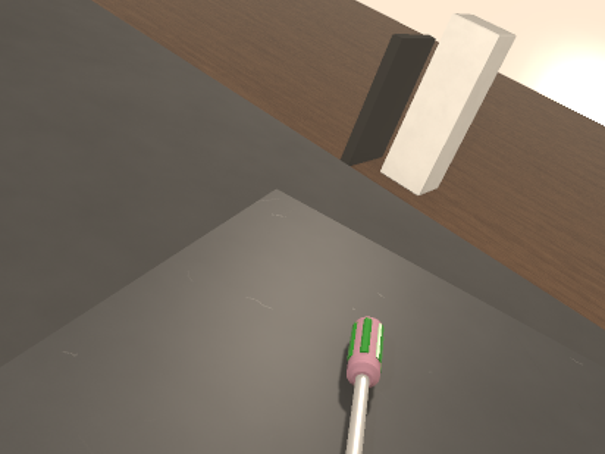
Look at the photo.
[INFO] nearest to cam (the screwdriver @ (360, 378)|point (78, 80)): screwdriver @ (360, 378)
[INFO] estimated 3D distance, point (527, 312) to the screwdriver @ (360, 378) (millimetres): 174
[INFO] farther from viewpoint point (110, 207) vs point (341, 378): point (110, 207)
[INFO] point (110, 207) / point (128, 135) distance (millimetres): 95
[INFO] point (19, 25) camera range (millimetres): 536
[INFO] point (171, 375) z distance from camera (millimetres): 269
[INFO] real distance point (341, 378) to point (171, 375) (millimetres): 82
